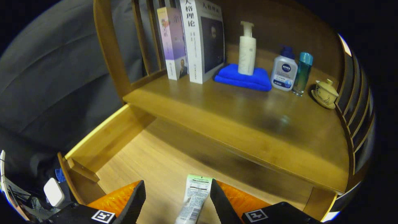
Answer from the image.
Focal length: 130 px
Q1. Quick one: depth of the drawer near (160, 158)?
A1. 26.8 centimeters

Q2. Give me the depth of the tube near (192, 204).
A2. 17.4 centimeters

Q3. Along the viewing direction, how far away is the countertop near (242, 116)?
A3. 21.9 centimeters

